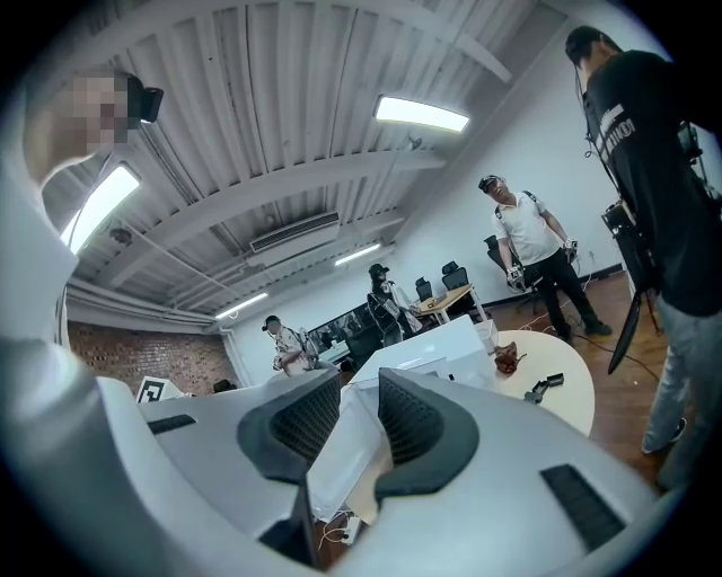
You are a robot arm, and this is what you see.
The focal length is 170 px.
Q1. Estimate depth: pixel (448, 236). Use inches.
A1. 121.3

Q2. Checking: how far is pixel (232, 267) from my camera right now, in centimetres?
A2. 236.9

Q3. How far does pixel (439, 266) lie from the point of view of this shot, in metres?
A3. 3.619

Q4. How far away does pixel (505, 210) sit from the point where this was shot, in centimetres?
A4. 103.2

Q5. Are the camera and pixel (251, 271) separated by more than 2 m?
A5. yes

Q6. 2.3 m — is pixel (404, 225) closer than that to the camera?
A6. no

